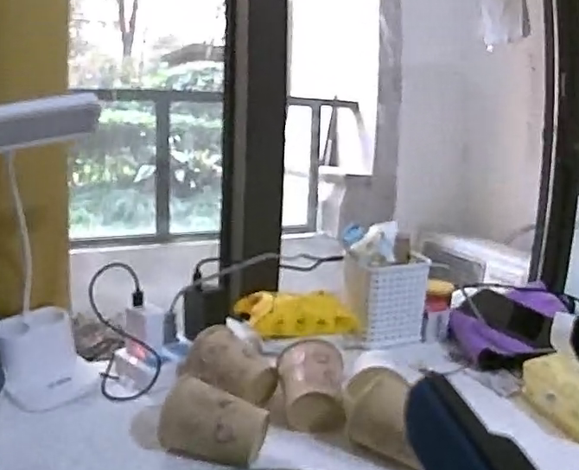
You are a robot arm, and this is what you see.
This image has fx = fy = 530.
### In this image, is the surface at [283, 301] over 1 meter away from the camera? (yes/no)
no

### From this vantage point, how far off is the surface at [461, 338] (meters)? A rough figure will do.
Close to 0.65 meters.

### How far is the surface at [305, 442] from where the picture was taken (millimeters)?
Its depth is about 461 millimeters.

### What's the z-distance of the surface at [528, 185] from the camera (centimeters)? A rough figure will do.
I'd estimate 128 centimeters.

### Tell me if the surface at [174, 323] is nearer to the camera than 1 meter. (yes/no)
yes

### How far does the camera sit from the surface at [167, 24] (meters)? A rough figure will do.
Looks like 0.90 meters.

